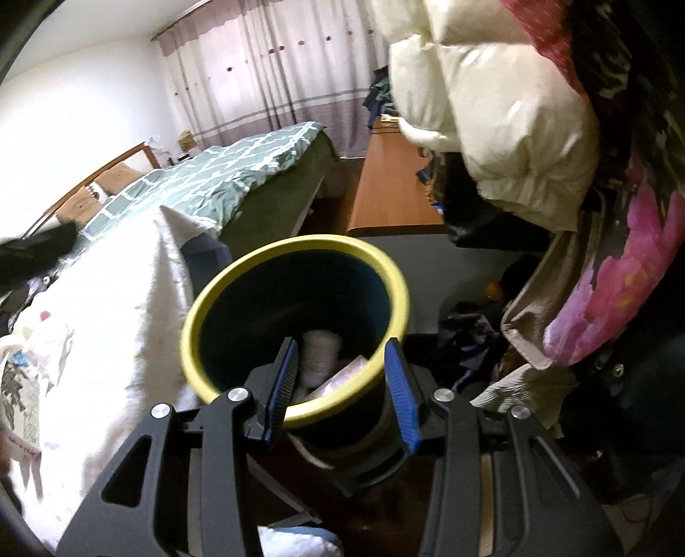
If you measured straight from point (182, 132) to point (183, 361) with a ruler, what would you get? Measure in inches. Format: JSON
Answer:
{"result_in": 147.2}
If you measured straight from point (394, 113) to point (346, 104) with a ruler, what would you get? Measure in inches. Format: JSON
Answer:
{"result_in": 40.4}
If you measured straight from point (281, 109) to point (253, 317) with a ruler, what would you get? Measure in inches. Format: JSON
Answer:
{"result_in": 113.4}
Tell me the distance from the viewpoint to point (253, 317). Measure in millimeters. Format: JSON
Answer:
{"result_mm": 340}
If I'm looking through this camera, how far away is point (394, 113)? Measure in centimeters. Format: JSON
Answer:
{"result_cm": 156.6}
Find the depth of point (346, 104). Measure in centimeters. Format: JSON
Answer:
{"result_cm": 230.0}
